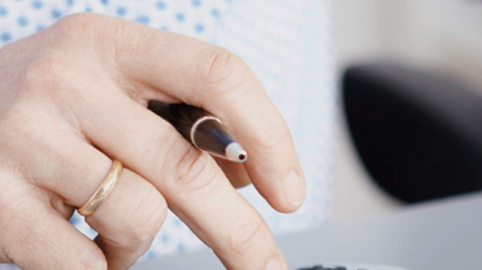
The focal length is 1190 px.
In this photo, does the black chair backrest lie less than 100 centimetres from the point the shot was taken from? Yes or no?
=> Yes
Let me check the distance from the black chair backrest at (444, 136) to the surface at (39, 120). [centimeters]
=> Approximately 39.4 centimetres
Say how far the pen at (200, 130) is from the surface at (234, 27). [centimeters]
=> Approximately 24.9 centimetres
